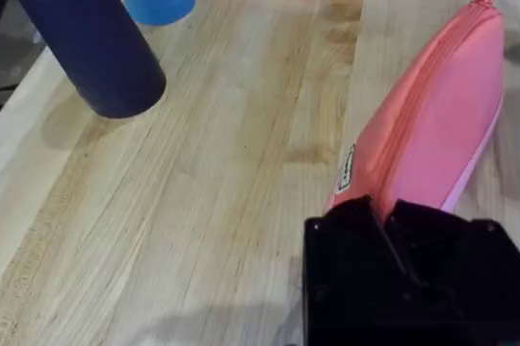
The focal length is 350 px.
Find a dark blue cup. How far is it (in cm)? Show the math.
Location: (97, 52)
Endpoints: (62, 68), (133, 22)
Size in pixels = sqrt((133 - 62)^2 + (68 - 22)^2) = 85 px
True size: about 6.7 cm
Distance from the camera = focal length * true size / size in pixels = 350 * 6.7 / 85 = 27.6 cm
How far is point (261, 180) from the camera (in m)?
0.29
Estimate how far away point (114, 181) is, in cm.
29.2
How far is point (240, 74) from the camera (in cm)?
34.5
